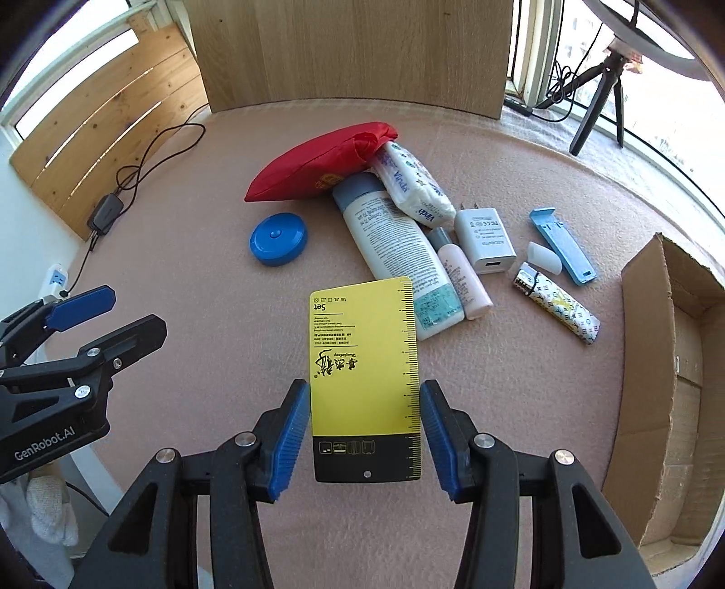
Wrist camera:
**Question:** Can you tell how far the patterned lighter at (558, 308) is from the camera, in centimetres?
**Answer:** It's 16.7cm away.

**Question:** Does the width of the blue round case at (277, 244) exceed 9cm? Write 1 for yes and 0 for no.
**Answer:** 0

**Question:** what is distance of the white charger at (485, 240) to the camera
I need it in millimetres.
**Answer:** 180mm from the camera.

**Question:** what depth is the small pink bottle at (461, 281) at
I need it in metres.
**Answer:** Roughly 0.175m from the viewpoint.

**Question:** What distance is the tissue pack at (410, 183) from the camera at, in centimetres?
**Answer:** Somewhere near 17.2cm.

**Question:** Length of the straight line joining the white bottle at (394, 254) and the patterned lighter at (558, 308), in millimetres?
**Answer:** Roughly 126mm in a straight line.

